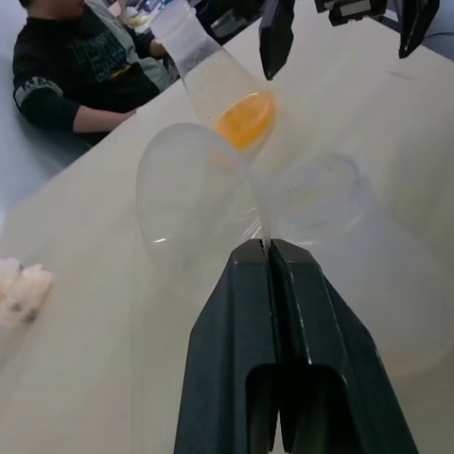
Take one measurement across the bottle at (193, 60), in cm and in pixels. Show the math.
True size ≈ 17.6 cm
Edges: (154, 18), (265, 138)
Size in the image = √((265 - 154)² + (138 - 18)²) = 163 px
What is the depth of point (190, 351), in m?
0.06
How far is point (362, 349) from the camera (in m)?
0.06
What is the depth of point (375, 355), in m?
0.06
